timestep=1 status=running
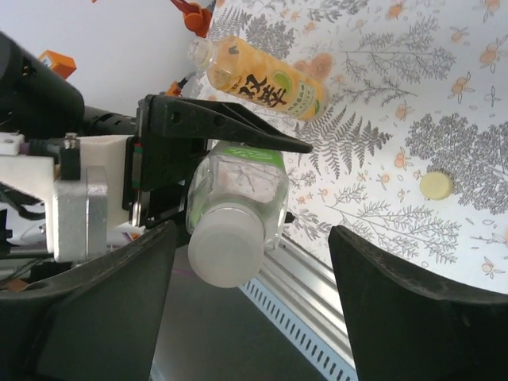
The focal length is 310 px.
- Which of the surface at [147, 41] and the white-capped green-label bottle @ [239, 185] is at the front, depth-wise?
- The white-capped green-label bottle @ [239, 185]
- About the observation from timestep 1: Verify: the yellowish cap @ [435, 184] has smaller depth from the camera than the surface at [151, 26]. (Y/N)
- Y
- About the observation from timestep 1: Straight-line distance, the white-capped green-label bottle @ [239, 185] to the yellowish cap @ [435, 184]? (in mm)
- 267 millimeters
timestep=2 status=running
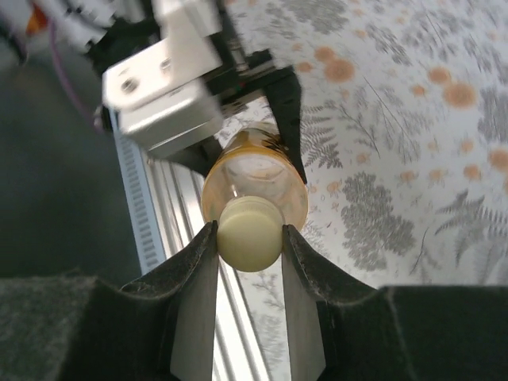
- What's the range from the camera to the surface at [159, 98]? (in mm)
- 132 millimeters
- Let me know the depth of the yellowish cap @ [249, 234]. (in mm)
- 129 millimeters
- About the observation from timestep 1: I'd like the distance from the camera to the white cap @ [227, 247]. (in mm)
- 130 millimeters
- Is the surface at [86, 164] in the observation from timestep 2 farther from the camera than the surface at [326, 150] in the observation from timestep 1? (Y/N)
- Y
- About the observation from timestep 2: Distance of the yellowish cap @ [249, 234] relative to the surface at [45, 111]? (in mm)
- 649 millimeters
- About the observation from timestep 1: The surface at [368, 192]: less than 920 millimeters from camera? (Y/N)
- Y
